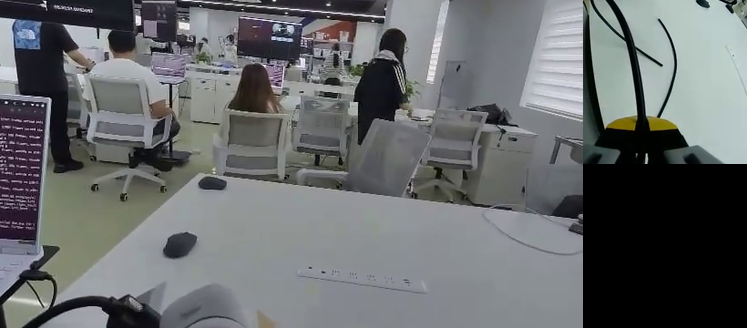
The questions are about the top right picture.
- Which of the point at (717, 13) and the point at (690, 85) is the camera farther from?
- the point at (717, 13)
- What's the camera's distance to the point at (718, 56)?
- around 19.3 inches
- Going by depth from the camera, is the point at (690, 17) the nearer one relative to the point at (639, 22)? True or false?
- false
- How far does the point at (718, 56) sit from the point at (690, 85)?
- around 8.6 inches
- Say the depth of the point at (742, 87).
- around 20.0 inches
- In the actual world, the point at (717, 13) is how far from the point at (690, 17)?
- around 12.4 inches
